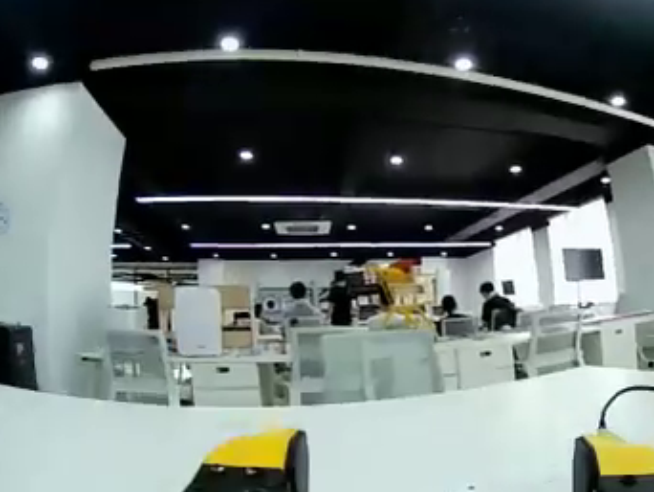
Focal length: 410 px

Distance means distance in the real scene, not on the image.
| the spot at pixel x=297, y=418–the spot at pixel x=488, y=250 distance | 5.36 m |
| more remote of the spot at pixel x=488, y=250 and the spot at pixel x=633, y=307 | the spot at pixel x=488, y=250 |
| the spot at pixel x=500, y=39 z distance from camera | 2.61 m |
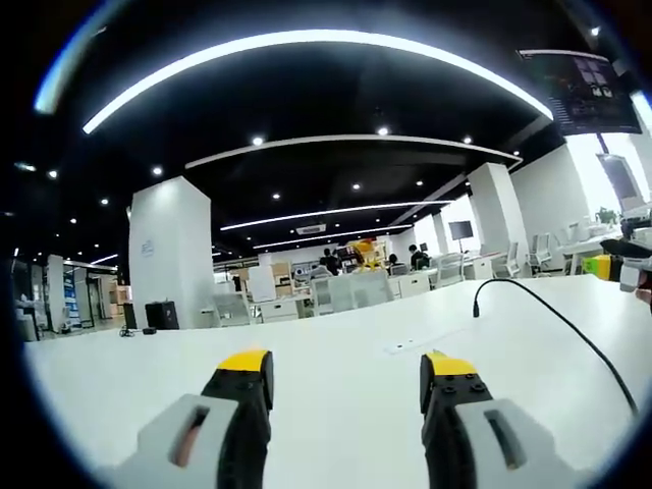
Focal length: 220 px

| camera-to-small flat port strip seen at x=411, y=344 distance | 0.42 m |
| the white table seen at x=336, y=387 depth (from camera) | 0.29 m |
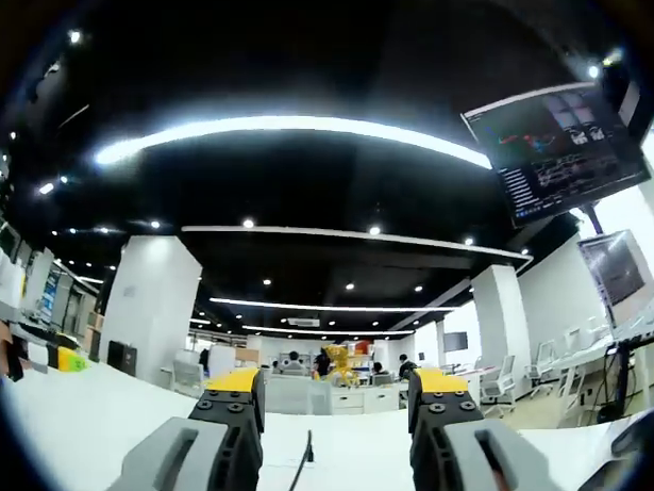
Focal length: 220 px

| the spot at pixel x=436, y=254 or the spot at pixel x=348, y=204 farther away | the spot at pixel x=436, y=254 |
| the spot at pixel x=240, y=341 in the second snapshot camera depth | 0.63 m |
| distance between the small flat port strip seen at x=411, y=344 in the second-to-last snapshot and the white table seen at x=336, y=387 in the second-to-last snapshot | 0.20 m |
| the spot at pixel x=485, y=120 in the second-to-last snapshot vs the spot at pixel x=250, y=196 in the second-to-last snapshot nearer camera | the spot at pixel x=485, y=120 in the second-to-last snapshot |
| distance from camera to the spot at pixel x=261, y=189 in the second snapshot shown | 4.03 m |
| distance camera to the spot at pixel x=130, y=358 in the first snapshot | 2.12 m |
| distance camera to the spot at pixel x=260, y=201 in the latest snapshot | 2.93 m |
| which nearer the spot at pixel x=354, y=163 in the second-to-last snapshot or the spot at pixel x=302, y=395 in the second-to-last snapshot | the spot at pixel x=302, y=395 in the second-to-last snapshot |
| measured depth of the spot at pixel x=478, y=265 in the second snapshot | 2.59 m |
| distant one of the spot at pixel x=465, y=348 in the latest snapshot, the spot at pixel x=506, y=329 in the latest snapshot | the spot at pixel x=465, y=348 in the latest snapshot |
